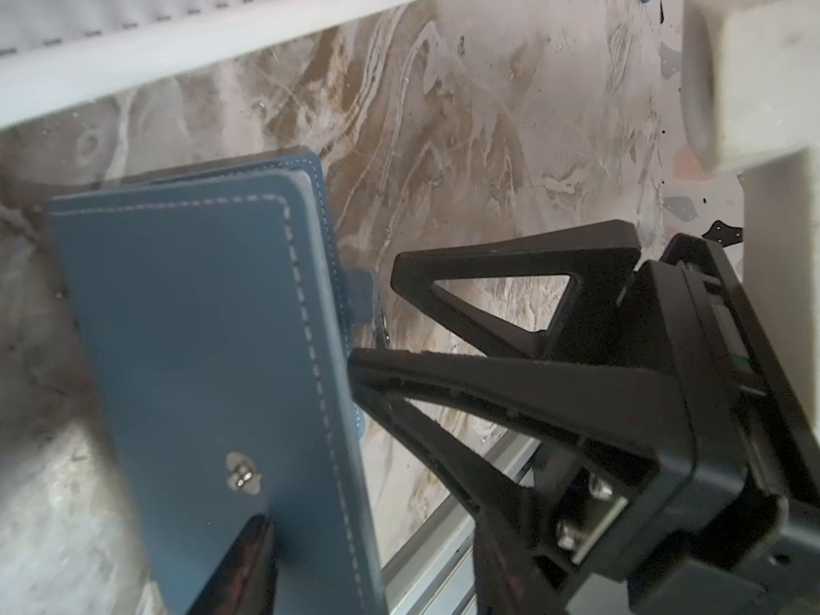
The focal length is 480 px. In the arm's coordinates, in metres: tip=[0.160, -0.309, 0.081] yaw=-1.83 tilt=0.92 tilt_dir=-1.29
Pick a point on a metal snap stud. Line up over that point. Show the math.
Metal snap stud: at (241, 471)
Where the gripper would land: (371, 550)
Gap right in the image ≈ -0.016 m
Gap up in the image ≈ 0.013 m
Image right, in the arm's axes = (cos(yaw), sin(yaw)) = (cos(-1.83), sin(-1.83)) = (-0.256, -0.967)
Image up, in the arm's axes = (-sin(yaw), cos(yaw)) = (0.967, -0.256)
Move = gap right × image right + gap up × image up = -0.016 × (-0.256, -0.967) + 0.013 × (0.967, -0.256) = (0.017, 0.012) m
New position = tip + move = (0.160, -0.309) + (0.017, 0.012) = (0.177, -0.297) m
Length of the move = √(0.017² + 0.012²) = 0.021 m
Lined up already (within 0.02 m)? 0.021 ≥ 0.02, so no
